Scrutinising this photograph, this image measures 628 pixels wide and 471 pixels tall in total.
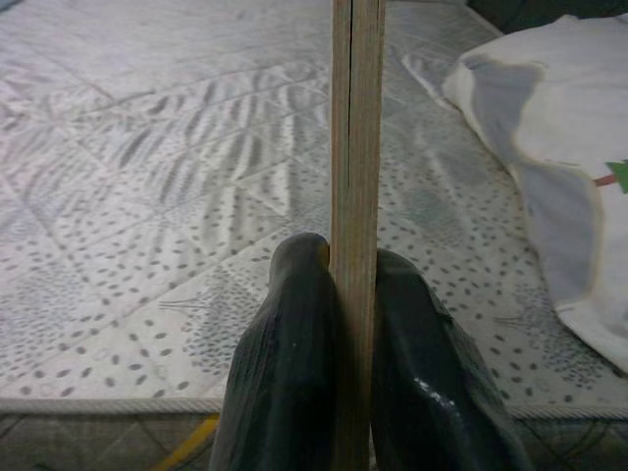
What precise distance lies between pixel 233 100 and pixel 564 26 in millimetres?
526

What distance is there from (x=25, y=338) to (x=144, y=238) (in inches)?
5.23

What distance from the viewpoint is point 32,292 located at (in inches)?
13.94

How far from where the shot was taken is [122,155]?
0.524m

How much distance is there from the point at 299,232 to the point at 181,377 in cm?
19.3

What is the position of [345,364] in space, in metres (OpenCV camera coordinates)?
(0.005, 0.024, 0.073)

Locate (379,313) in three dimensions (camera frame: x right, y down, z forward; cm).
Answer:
(1.1, 1.4, 7.1)

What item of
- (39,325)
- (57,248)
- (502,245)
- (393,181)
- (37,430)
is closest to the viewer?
(37,430)

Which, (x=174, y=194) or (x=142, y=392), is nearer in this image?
(x=142, y=392)

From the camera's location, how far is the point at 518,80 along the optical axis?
53.9 cm

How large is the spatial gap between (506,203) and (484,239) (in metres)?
0.094

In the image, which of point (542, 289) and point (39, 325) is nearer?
point (39, 325)

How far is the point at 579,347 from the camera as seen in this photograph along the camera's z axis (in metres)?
0.358

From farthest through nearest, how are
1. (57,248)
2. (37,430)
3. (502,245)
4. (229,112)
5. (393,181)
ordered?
(229,112)
(393,181)
(502,245)
(57,248)
(37,430)

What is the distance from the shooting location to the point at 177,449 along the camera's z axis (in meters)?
0.294

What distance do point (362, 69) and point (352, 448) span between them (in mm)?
71

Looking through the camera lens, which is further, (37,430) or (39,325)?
(39,325)

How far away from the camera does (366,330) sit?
0.240 feet

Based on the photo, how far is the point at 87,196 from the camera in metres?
0.457

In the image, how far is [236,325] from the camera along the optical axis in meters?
0.343

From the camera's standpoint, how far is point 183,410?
289 millimetres

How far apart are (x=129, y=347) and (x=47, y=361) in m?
0.059

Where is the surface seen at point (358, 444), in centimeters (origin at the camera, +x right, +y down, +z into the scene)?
(0.8, 3.9, 7.4)
